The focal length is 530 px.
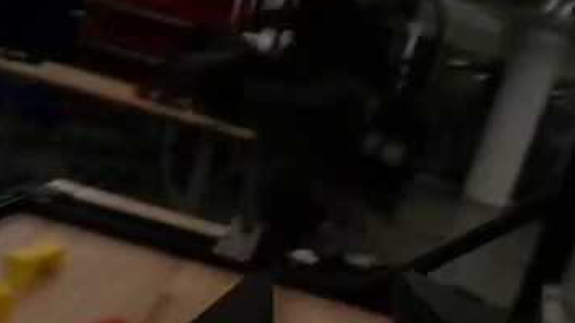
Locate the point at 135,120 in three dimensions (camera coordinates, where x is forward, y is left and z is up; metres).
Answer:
(3.606, 1.026, 0.270)

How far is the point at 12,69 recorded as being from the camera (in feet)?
9.333

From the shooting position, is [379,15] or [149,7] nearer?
[379,15]

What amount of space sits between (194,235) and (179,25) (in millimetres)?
3105

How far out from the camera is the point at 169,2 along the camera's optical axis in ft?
12.033

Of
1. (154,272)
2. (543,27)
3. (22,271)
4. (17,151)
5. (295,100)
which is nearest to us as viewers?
(295,100)

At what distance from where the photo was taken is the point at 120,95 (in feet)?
9.534

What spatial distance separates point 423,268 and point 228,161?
2.667 m

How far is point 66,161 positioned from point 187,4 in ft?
4.361

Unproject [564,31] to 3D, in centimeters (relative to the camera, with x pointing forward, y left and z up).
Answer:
(474.1, -243.0, 112.9)

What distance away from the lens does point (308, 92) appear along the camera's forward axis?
35.1 centimetres

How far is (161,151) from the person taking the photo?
347.3 centimetres

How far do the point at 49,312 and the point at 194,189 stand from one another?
2.752 meters

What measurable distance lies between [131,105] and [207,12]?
116.2cm

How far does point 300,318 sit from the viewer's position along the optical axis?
2.135ft

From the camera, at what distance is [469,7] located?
4.784 meters

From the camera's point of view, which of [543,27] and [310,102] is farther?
[543,27]

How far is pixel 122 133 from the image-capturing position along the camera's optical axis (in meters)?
3.613

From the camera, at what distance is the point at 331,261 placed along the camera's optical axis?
2.717 feet

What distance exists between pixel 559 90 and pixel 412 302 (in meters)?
5.305

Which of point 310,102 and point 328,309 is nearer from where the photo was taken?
point 310,102

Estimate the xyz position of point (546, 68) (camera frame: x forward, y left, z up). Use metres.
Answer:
(4.784, -2.302, 0.824)

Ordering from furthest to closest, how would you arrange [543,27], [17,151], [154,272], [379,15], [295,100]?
[543,27], [17,151], [154,272], [379,15], [295,100]
